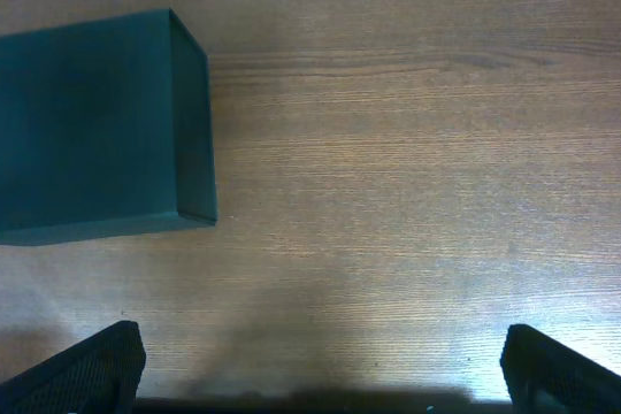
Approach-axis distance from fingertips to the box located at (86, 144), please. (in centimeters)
23 cm.
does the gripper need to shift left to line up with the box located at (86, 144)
Yes.
